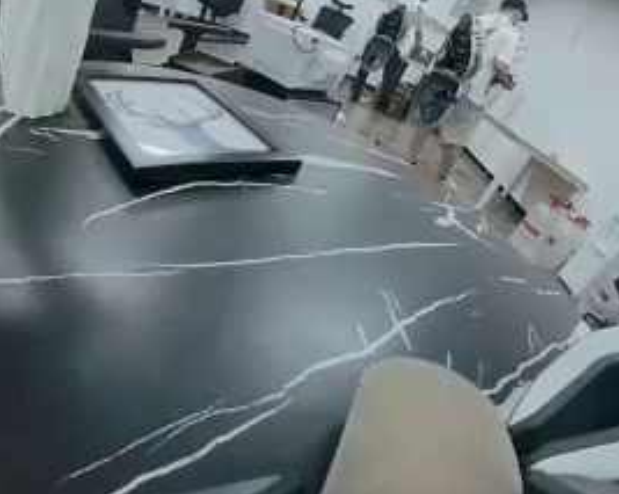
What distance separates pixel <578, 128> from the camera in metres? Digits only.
2.95

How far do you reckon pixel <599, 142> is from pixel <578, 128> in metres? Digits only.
0.33

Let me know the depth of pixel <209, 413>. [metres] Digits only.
0.14

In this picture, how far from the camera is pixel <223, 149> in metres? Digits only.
0.30

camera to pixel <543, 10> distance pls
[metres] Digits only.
3.81

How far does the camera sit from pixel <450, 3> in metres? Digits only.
4.49

